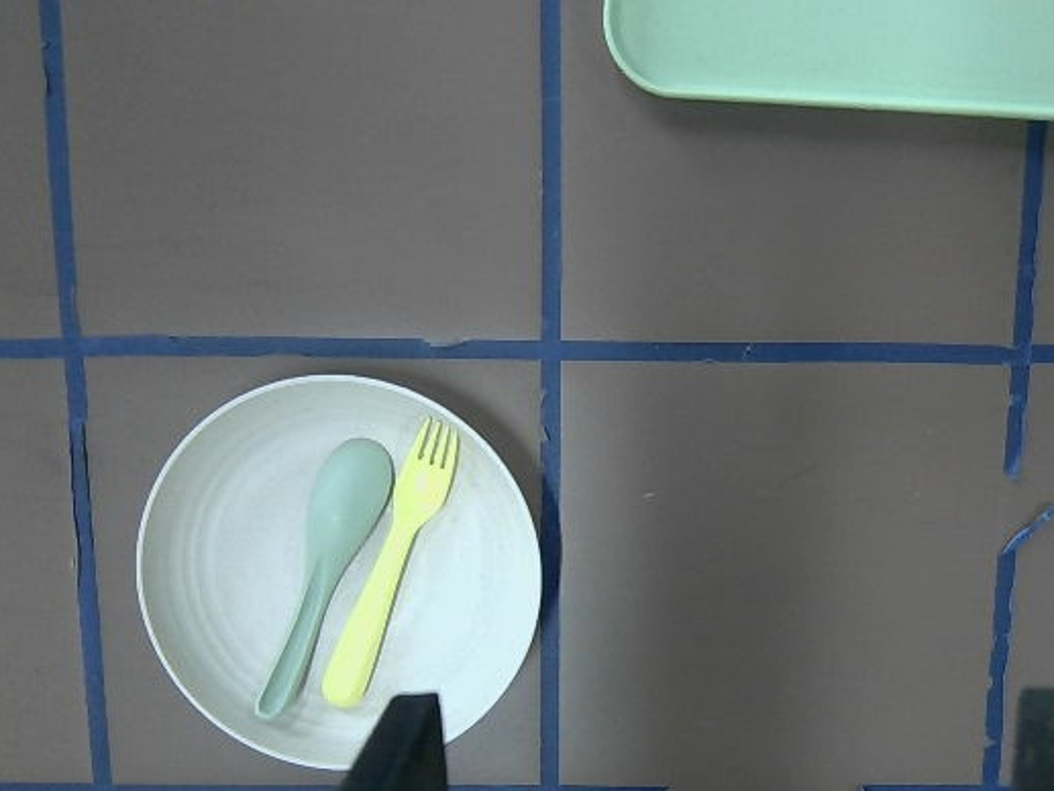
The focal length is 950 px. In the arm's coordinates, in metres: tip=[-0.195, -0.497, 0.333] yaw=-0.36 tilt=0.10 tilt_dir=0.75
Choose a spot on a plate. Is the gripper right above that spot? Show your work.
Plate: at (223, 529)
Where the gripper would land: (668, 486)
Error right in the picture ≈ -0.227 m
Error up in the picture ≈ -0.018 m
Picture right, in the arm's axes = (cos(yaw), sin(yaw)) = (cos(-0.36), sin(-0.36)) = (0.936, -0.352)
Picture up, in the arm's axes = (-sin(yaw), cos(yaw)) = (0.352, 0.936)
Move = error right · picture right + error up · picture up = -0.227 · (0.936, -0.352) + (-0.018) · (0.352, 0.936) = (-0.219, 0.063) m
Target = tip + move = (-0.195, -0.497) + (-0.219, 0.063) = (-0.414, -0.434) m
Length of the move = √((-0.219)² + 0.063²) = 0.228 m
Lined up (within 0.02 m)? 0.228 ≥ 0.02, so no
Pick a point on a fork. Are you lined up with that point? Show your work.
Fork: at (427, 473)
Where the gripper would land: (668, 486)
Error right in the picture ≈ -0.120 m
Error up in the picture ≈ 0.009 m
Picture right, in the arm's axes = (cos(yaw), sin(yaw)) = (cos(-0.36), sin(-0.36)) = (0.936, -0.352)
Picture up, in the arm's axes = (-sin(yaw), cos(yaw)) = (0.352, 0.936)
Move = error right · picture right + error up · picture up = -0.120 · (0.936, -0.352) + 0.009 · (0.352, 0.936) = (-0.109, 0.051) m
Target = tip + move = (-0.195, -0.497) + (-0.109, 0.051) = (-0.304, -0.446) m
Length of the move = √((-0.109)² + 0.051²) = 0.120 m
Lined up (within 0.02 m)? 0.120 ≥ 0.02, so no
